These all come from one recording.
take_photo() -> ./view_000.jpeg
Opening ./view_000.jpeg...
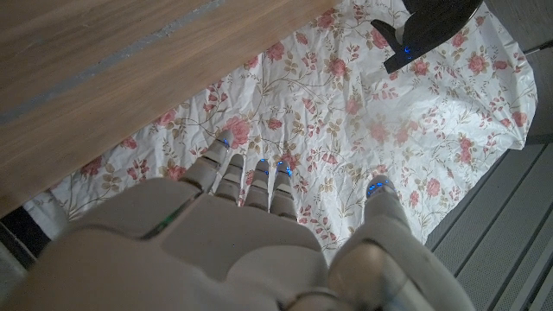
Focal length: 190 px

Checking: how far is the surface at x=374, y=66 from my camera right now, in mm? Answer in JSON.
{"estimate_mm": 649}
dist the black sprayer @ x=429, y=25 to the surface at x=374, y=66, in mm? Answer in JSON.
{"estimate_mm": 544}
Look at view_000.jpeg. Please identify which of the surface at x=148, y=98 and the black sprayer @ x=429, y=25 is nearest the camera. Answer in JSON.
{"estimate": "black sprayer @ x=429, y=25"}
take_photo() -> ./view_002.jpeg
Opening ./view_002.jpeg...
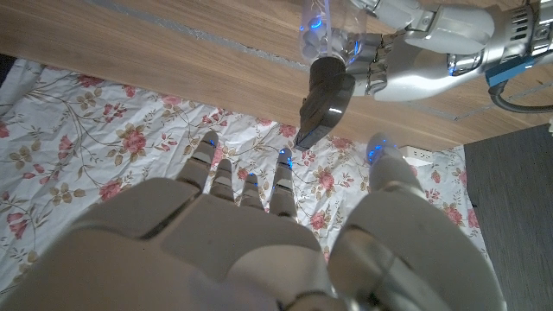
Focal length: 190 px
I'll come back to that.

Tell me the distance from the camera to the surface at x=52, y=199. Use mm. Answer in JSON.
{"estimate_mm": 451}
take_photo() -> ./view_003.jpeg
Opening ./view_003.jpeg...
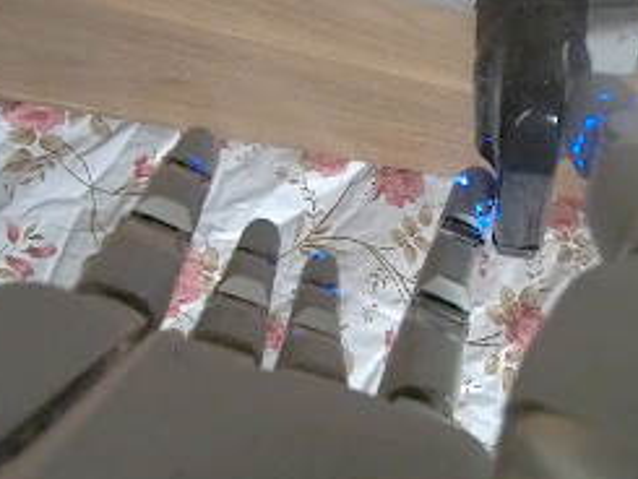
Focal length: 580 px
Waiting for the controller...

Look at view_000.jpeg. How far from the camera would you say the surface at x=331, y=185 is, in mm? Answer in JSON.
{"estimate_mm": 631}
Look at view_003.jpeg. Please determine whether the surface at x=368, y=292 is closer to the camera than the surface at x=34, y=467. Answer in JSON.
{"estimate": false}
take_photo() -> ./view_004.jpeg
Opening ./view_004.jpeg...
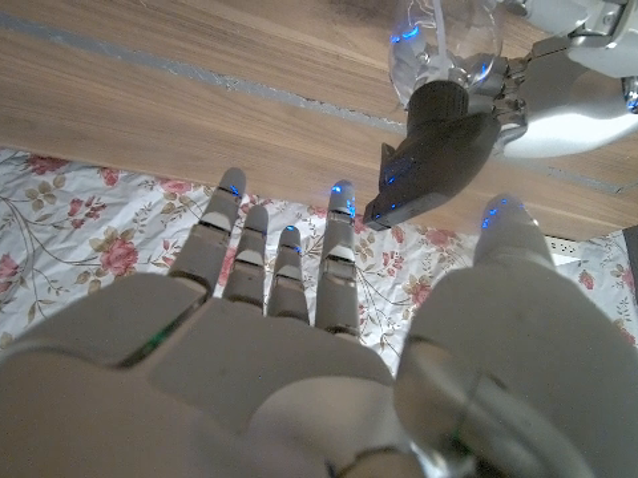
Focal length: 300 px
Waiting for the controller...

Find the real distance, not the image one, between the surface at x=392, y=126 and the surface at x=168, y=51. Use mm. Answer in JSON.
{"estimate_mm": 278}
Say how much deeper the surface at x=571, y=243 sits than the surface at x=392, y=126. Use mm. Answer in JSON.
{"estimate_mm": 346}
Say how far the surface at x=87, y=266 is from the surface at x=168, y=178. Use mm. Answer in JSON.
{"estimate_mm": 186}
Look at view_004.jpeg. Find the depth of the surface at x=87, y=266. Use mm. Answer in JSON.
{"estimate_mm": 495}
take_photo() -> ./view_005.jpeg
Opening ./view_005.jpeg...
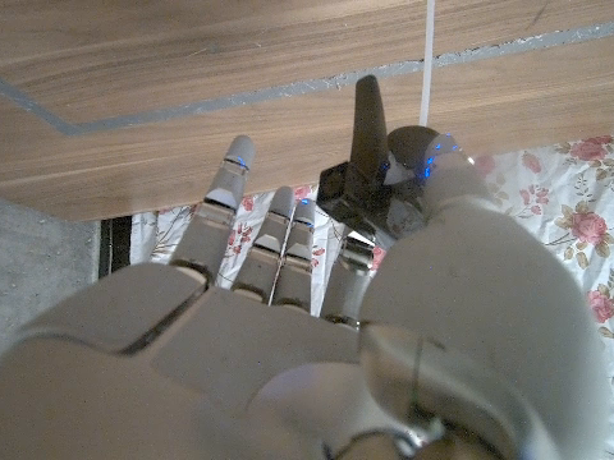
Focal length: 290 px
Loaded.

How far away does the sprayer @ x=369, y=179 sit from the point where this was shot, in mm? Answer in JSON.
{"estimate_mm": 109}
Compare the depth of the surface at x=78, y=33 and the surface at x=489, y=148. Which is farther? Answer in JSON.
{"estimate": "surface at x=489, y=148"}
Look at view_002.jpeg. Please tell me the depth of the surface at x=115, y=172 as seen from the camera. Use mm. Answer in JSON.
{"estimate_mm": 495}
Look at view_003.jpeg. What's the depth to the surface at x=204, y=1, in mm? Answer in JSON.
{"estimate_mm": 430}
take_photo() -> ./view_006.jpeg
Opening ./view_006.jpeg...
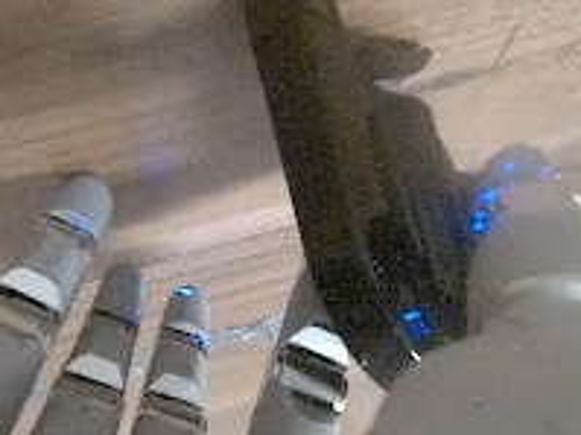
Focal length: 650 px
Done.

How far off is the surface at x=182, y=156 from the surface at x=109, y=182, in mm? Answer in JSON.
{"estimate_mm": 22}
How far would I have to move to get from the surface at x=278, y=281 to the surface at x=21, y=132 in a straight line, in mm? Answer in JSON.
{"estimate_mm": 125}
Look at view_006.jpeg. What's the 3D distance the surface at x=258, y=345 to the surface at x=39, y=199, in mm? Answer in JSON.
{"estimate_mm": 146}
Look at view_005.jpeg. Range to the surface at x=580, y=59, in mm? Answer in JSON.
{"estimate_mm": 338}
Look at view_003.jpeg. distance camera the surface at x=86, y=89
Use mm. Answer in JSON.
{"estimate_mm": 552}
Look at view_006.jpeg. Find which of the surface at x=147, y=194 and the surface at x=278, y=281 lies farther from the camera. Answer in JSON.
{"estimate": "surface at x=278, y=281"}
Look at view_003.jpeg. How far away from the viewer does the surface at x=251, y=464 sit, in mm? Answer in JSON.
{"estimate_mm": 64}
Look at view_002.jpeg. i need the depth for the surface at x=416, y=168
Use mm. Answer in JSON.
{"estimate_mm": 830}
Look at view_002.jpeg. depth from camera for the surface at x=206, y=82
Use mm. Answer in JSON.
{"estimate_mm": 492}
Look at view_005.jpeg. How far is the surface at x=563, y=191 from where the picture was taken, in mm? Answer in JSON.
{"estimate_mm": 502}
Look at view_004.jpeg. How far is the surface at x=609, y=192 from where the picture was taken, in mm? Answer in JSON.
{"estimate_mm": 535}
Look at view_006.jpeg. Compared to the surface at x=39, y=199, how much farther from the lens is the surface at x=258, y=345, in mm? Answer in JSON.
{"estimate_mm": 120}
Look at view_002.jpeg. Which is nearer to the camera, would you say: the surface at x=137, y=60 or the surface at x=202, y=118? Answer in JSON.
{"estimate": "surface at x=137, y=60"}
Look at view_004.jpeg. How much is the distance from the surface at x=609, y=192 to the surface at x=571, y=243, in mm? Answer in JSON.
{"estimate_mm": 273}
